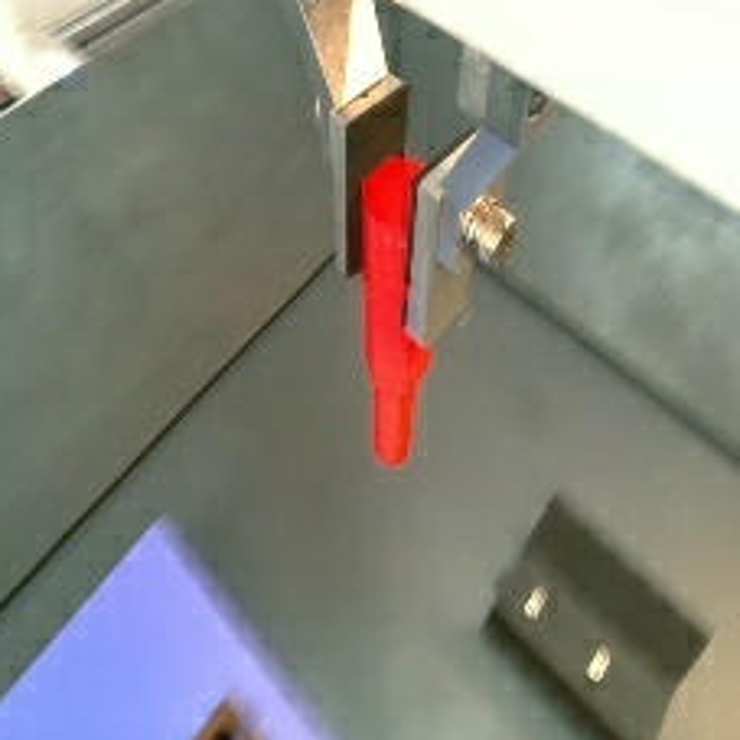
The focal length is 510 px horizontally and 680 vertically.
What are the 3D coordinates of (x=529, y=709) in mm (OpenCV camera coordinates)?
(109, 174, 345)

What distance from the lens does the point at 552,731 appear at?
0.339 meters

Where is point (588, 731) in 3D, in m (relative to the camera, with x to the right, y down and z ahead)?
(0.141, 0.175, 0.324)

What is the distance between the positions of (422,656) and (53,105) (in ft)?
1.317

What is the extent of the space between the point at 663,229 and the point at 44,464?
49.9 centimetres

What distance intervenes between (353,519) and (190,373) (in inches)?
6.65

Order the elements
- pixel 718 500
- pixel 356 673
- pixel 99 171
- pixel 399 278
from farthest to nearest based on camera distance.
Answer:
1. pixel 718 500
2. pixel 99 171
3. pixel 356 673
4. pixel 399 278

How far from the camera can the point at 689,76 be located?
0.062 metres

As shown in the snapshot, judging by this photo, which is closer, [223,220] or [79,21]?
[223,220]

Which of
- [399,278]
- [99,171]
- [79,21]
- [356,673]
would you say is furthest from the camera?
[79,21]

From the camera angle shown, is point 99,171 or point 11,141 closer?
point 11,141

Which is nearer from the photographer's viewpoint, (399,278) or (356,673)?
(399,278)

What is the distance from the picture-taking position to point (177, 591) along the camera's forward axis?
320 mm

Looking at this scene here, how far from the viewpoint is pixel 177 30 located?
420 millimetres

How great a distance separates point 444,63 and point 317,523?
325 mm

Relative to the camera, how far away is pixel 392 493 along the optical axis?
1.353 ft

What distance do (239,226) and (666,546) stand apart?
0.408m

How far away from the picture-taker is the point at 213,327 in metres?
0.446

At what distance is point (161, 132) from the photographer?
0.416 metres

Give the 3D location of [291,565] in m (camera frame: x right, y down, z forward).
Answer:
(-0.059, 0.111, 0.384)

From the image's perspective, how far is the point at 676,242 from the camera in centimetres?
40.9

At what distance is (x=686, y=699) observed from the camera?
35.0cm

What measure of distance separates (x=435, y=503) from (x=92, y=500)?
26.9 cm
